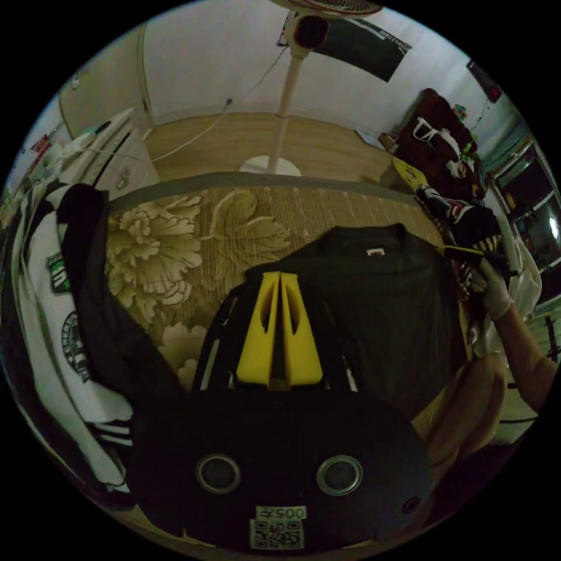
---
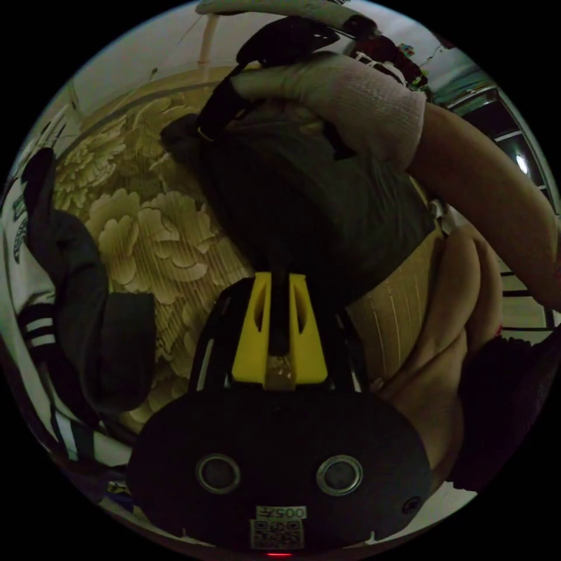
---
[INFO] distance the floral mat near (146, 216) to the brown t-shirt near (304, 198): 0.226 metres
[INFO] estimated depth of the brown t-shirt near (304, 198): 0.232 metres
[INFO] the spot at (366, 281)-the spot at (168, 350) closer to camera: The spot at (168, 350)
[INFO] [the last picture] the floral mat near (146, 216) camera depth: 0.156 metres
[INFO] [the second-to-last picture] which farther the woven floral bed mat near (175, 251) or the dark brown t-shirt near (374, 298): The dark brown t-shirt
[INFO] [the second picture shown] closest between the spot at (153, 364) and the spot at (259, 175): The spot at (153, 364)
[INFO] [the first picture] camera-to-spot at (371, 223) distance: 0.309 metres
